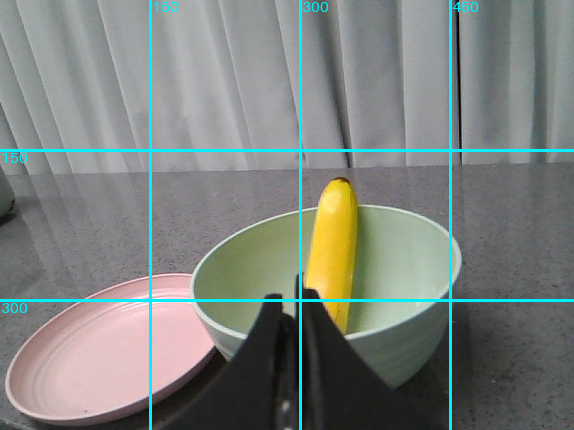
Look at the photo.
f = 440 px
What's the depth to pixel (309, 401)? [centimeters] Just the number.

7.4

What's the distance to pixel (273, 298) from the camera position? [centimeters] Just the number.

10.9

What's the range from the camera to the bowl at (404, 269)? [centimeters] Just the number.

39.2

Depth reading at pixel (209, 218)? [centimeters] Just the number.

72.4

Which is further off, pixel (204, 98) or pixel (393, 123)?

pixel (204, 98)

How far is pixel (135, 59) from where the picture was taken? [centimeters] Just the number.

94.9

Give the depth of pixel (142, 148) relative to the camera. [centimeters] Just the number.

105.1

